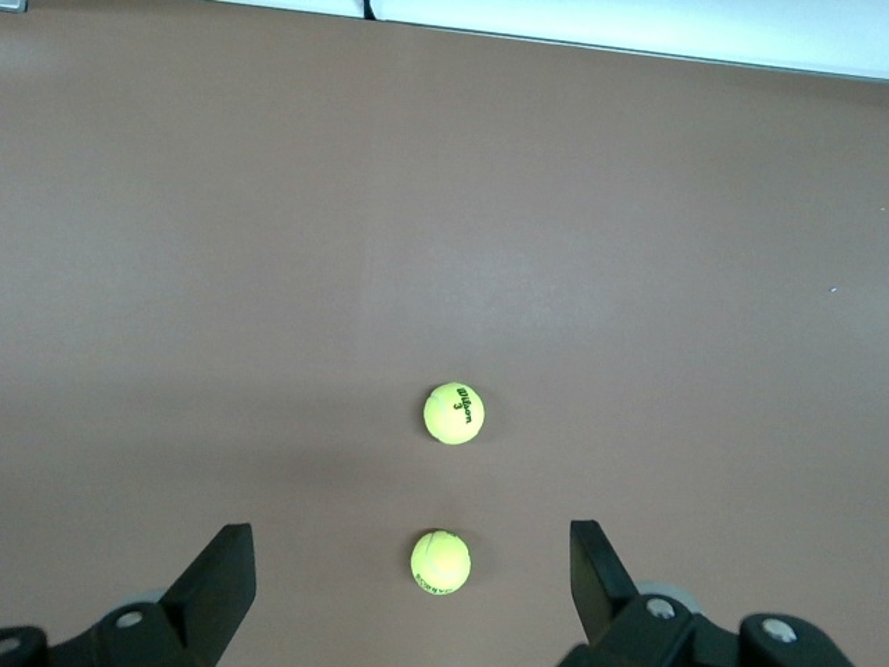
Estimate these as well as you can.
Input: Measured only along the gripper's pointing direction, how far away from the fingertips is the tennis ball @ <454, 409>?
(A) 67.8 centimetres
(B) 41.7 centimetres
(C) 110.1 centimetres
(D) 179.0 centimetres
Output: B
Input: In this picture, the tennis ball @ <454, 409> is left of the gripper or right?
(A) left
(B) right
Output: B
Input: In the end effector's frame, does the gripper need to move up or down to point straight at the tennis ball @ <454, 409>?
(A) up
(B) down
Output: B
